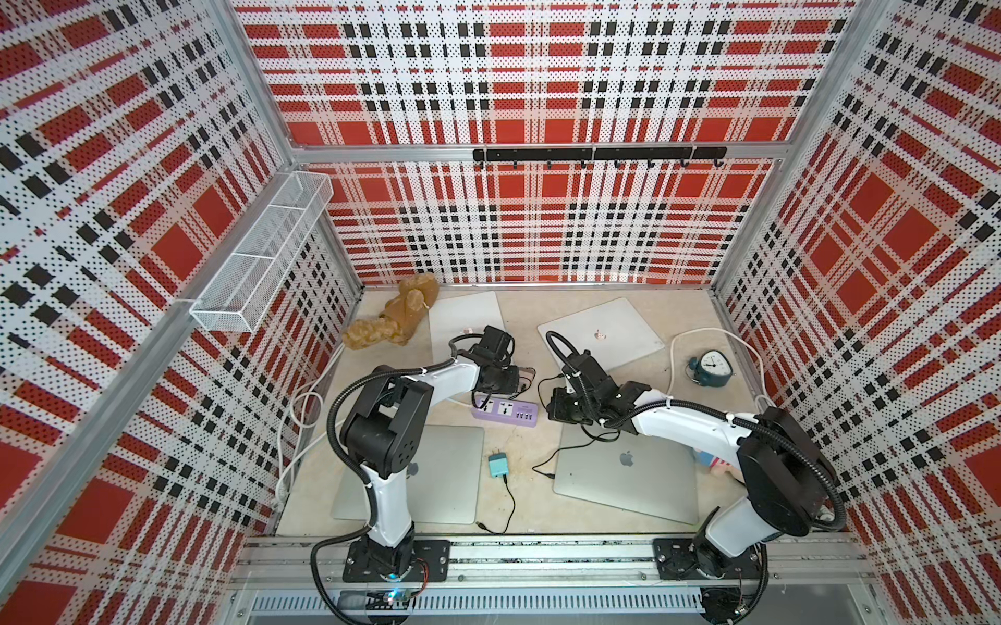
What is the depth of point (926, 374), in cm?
63.5
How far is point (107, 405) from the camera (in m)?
0.503
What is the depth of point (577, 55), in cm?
77.1
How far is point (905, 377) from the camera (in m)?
0.670
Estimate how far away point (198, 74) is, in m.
0.675
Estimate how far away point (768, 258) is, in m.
1.035
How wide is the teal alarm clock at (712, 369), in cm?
10.2
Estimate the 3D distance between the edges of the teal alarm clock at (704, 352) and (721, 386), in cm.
9.7
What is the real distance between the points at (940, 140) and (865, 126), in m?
0.162
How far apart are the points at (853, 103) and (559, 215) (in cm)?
66.2
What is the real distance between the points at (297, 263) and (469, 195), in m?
0.474
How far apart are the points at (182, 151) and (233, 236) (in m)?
0.154
